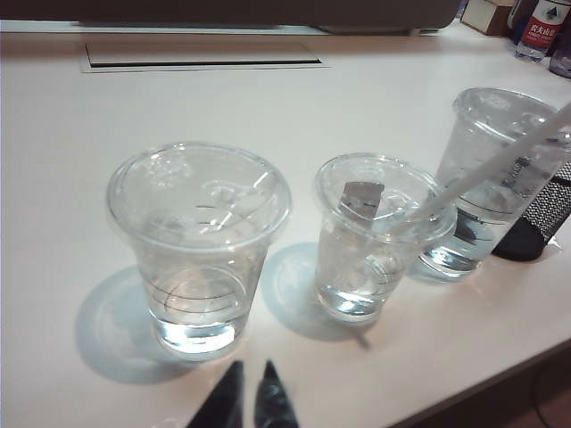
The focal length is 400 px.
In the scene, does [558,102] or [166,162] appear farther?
[558,102]

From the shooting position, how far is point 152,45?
0.664 metres

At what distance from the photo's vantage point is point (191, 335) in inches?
9.97

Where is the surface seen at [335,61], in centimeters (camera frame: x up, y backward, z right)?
(28.0, -74.3, 7.8)

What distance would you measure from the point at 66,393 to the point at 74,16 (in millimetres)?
614

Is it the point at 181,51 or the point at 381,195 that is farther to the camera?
the point at 181,51

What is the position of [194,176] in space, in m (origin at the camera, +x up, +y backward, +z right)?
(0.021, -0.225, -0.055)

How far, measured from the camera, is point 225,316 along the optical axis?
0.248 metres

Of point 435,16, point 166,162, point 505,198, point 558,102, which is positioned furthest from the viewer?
point 435,16

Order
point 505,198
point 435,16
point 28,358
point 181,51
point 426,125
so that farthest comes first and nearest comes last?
point 435,16
point 181,51
point 426,125
point 505,198
point 28,358

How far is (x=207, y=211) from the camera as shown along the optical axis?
0.210 metres

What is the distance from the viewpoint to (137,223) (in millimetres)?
193

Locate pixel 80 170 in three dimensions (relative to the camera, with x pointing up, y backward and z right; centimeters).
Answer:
(4.4, -40.3, -21.0)

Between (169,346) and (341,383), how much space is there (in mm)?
119

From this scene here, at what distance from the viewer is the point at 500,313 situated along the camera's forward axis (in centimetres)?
34.9

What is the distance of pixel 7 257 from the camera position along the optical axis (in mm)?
313

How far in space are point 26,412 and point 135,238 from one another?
0.139 m

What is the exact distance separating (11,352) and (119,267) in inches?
3.53

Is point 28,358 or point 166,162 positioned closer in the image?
point 166,162

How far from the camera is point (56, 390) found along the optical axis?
246mm

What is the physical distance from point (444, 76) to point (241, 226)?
706 mm

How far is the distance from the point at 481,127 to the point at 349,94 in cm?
38.7

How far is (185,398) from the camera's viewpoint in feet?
0.835
